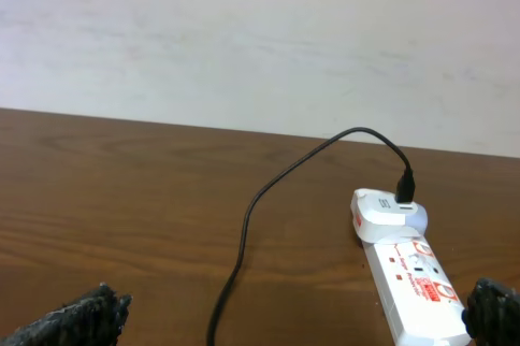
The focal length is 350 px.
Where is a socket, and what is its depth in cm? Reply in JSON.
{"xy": [416, 283], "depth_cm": 30.3}
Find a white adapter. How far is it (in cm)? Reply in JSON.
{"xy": [385, 208], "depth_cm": 34.1}
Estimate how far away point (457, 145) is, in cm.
62.5
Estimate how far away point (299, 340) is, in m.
0.277
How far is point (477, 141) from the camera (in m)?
0.620
